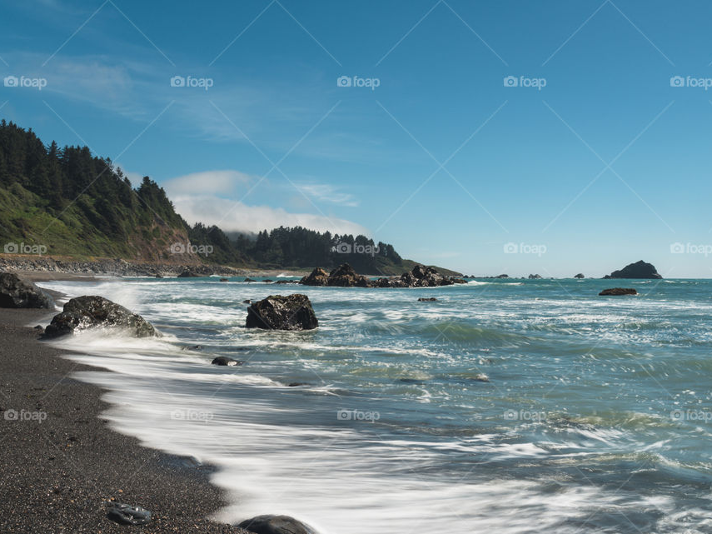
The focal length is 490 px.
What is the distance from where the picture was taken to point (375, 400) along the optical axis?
883 cm

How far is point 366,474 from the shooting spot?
17.3 feet

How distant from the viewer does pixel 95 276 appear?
2858 inches

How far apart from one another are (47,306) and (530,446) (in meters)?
19.5

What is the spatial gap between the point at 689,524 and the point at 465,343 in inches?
511

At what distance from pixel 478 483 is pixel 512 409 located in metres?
3.59

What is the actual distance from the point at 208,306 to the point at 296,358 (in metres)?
19.1

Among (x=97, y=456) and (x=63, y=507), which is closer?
(x=63, y=507)

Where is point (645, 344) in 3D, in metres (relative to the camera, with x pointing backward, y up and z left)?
(-16.56, -2.60, -9.67)

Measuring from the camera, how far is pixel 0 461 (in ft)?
13.0

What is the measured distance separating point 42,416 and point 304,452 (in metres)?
3.07

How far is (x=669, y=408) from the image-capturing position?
8930 millimetres

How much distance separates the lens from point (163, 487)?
13.2ft

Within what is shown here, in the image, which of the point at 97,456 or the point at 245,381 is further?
the point at 245,381

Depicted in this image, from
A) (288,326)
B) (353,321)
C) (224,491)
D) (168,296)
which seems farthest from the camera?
(168,296)

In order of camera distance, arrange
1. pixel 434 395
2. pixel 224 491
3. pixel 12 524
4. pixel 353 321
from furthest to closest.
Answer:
1. pixel 353 321
2. pixel 434 395
3. pixel 224 491
4. pixel 12 524

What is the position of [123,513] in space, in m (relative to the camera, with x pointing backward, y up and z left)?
(-3.28, -1.69, 1.59)

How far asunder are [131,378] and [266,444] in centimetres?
431

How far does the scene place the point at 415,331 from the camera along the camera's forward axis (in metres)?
20.6

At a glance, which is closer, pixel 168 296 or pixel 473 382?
pixel 473 382

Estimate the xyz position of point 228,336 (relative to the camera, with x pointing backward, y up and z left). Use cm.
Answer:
(-1784, -256, 471)

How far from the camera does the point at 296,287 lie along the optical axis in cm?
6542

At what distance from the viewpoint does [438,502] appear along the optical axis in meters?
4.70
